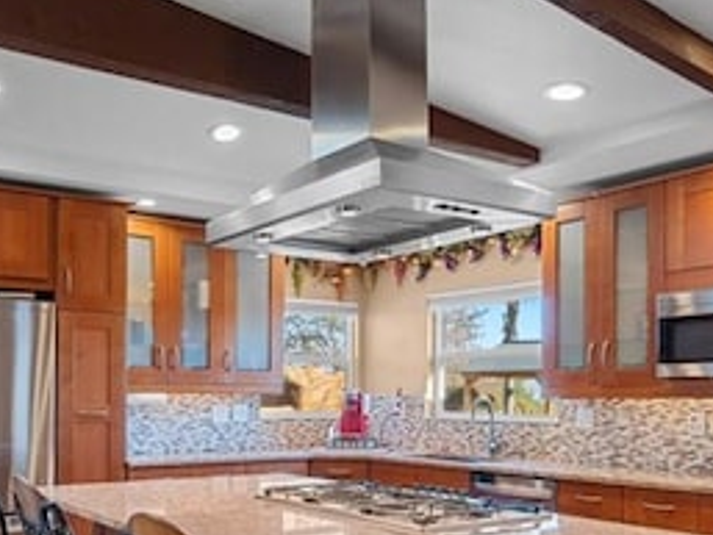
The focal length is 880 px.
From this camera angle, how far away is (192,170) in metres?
4.77

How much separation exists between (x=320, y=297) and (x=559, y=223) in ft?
6.96

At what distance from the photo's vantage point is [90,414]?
4.57m

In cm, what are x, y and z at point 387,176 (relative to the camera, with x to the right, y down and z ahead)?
(8, -24, 243)

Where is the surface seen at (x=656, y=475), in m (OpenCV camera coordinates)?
(1.39, 0.97, 4.02)

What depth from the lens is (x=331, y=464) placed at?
17.9 feet

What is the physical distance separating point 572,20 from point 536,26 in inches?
4.8

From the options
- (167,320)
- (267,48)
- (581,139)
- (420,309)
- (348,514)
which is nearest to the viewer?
(348,514)

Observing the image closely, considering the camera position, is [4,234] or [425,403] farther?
[425,403]

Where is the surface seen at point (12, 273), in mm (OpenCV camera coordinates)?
(-1742, 38, 4426)

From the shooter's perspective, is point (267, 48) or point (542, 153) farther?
point (542, 153)

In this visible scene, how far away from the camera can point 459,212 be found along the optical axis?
8.86 ft

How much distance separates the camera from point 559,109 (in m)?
3.76

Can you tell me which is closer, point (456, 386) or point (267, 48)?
point (267, 48)

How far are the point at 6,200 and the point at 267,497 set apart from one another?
2.35 meters

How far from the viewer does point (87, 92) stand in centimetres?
377

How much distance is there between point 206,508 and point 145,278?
2.55 m

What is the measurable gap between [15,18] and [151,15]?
1.51ft

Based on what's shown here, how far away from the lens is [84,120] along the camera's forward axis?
4039 millimetres

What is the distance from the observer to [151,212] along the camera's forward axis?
16.7 ft

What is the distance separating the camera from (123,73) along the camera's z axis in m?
3.04

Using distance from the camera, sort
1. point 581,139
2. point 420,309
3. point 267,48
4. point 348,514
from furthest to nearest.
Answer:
1. point 420,309
2. point 581,139
3. point 267,48
4. point 348,514

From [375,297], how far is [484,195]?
3831 millimetres
